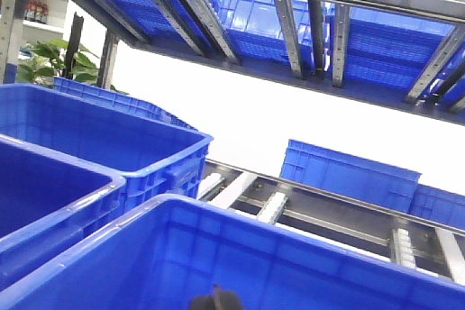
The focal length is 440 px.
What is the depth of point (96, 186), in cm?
50.7
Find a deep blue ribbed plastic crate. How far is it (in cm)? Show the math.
Location: (369, 180)
Edge pixels: (285, 159), (413, 192)
Span in the image = sqrt((413 - 285)**2 + (192 - 159)**2) = 132 px
Physical span ~ 35.2 cm
Depth = focal length * physical span / span in the image = 440 * 35.2 / 132 = 117.3 cm
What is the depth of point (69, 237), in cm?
41.0
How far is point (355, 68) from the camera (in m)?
1.40
